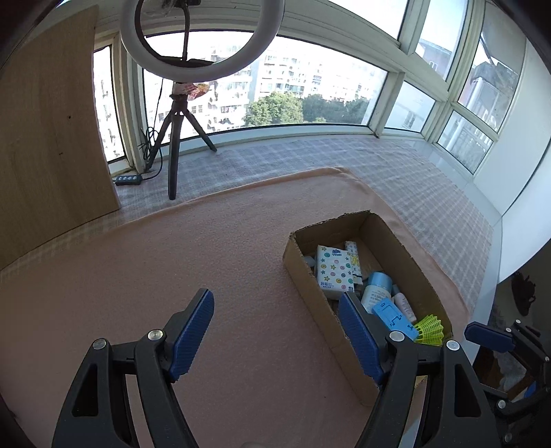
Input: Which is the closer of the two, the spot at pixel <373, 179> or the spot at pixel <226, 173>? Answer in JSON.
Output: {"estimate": "spot at pixel <226, 173>"}
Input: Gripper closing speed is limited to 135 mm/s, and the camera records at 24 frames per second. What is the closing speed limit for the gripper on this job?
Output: The gripper's closing speed is limited to 135 mm/s.
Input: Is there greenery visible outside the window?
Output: Yes, there are green trees.
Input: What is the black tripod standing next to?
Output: The window
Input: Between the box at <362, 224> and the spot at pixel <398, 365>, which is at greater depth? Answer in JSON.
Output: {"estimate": "box at <362, 224>"}
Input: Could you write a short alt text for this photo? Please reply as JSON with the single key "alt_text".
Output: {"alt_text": "Black gripper fingers above a bed-like surface with an open cardboard box of small items, near a wide window and a tripod"}
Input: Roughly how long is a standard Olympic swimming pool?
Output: A standard Olympic swimming pool is 50 metres long.
